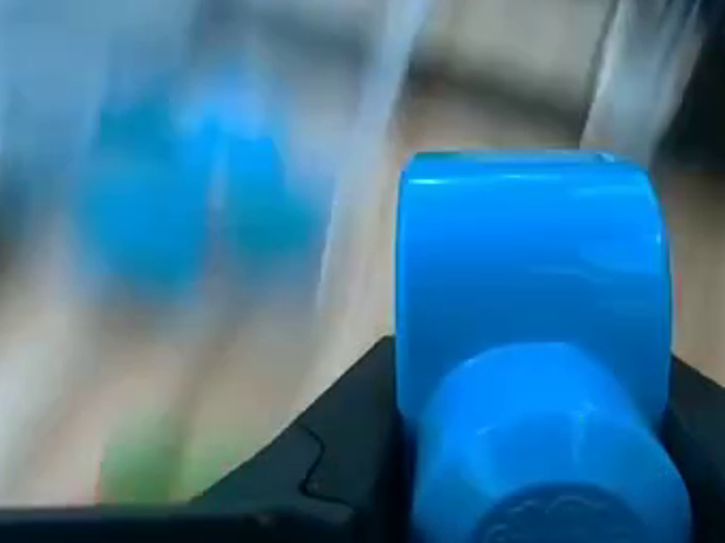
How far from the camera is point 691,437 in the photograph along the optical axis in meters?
0.070

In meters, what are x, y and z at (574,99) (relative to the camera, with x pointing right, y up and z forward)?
(0.151, 0.123, 0.476)

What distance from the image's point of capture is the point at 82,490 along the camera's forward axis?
0.316 m

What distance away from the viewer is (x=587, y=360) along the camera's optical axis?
2.98 inches

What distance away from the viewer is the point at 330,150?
0.448 m

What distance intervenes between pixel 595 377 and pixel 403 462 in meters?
0.024

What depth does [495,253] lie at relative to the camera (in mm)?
79

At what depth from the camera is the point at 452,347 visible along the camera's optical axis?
7.9cm

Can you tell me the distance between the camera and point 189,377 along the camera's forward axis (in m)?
0.351

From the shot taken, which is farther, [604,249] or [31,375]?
[31,375]

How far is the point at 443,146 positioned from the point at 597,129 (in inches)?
4.19

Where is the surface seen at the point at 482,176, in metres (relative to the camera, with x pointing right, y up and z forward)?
(0.015, 0.012, 0.086)

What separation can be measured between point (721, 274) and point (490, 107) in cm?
19.4

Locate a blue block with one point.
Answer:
(533,377)

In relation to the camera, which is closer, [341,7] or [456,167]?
[456,167]

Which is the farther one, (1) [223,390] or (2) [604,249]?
(1) [223,390]

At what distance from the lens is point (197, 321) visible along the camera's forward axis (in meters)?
0.369
